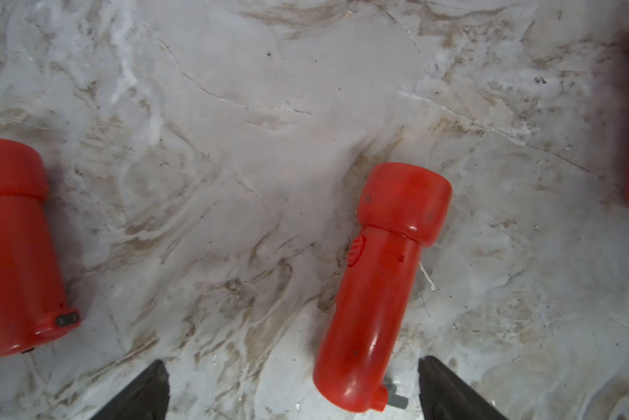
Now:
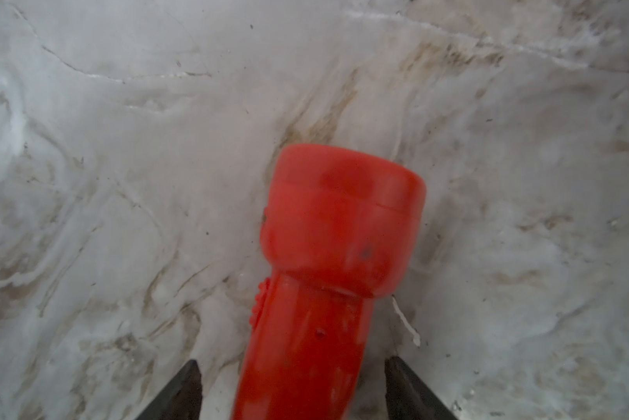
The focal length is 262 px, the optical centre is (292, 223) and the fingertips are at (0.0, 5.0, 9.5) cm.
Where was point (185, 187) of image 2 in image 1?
[287, 182]
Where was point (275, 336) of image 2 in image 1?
[369, 261]
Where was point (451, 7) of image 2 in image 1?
[457, 100]
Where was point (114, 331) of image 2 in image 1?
[224, 276]
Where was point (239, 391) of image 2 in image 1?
[342, 298]
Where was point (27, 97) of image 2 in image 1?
[166, 106]
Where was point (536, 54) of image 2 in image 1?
[500, 133]
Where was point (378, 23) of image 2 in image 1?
[417, 101]
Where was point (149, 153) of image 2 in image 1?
[261, 157]
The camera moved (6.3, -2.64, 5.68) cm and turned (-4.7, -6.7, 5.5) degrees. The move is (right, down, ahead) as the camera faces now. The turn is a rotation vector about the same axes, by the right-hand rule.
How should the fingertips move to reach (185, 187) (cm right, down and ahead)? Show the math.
Same point in image 1: (287, 182)
Lens distortion: small
With the camera's turn undone = (287, 182) rotated by (4.7, 6.7, -5.5) degrees = (313, 159)
Parallax in x = 313 - 185 = 128 px
Pixels from centre = 313 - 292 = 21 px
Depth = (focal length · move right - pixels from centre · move ahead) / parallax = (262 · 6.3 - 21 · 5.68) / 128 = (1650.6 - 119.28) / 128 = 1531.32 / 128 = 12.0 cm
Right of the camera = (x - centre x) · depth / focal length = (185 - 292) · 12.0 / 262 = -4.9 cm
Down from the camera = (y - centre y) · depth / focal length = (187 - 223) · 12.0 / 262 = -1.6 cm
Offset = (right, down, depth) - fingertips = (-4.9, -1.6, 12.0) - (0.0, 5.0, 9.5) = (-4.9, -6.6, 2.5) cm
Between the fingers? no
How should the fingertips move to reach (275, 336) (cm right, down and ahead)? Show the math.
Same point in image 1: (369, 261)
Lens distortion: small
With the camera's turn undone = (369, 261) rotated by (4.7, 6.7, -5.5) degrees = (405, 231)
Parallax in x = 405 - 275 = 130 px
Pixels from centre = 405 - 292 = 113 px
Depth = (focal length · move right - pixels from centre · move ahead) / parallax = (262 · 6.3 - 113 · 5.68) / 130 = (1650.6 - 641.84) / 130 = 1008.76 / 130 = 7.8 cm
Right of the camera ≈ -0.5 cm
Down from the camera ≈ 3.1 cm
Offset = (right, down, depth) - fingertips = (-0.5, 3.1, 7.8) - (0.0, 5.0, 9.5) = (-0.5, -1.9, -1.7) cm
Between the fingers? no
